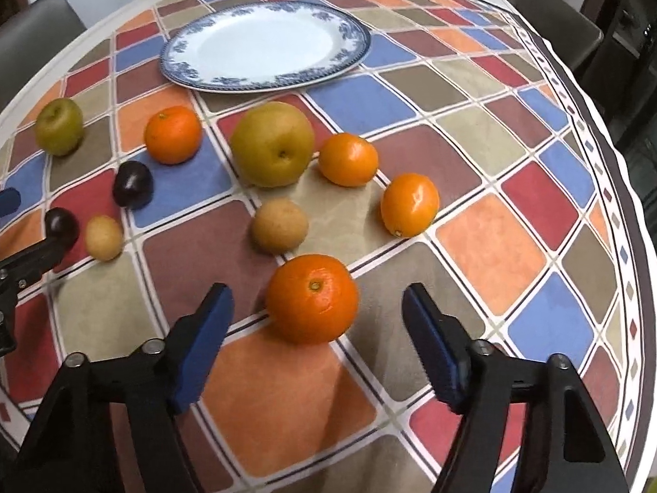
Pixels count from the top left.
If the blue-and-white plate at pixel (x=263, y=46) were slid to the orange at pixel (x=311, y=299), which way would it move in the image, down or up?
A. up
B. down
B.
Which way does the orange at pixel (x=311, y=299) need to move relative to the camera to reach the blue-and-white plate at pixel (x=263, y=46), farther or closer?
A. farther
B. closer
A.
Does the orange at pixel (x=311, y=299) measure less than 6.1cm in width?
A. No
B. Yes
B.
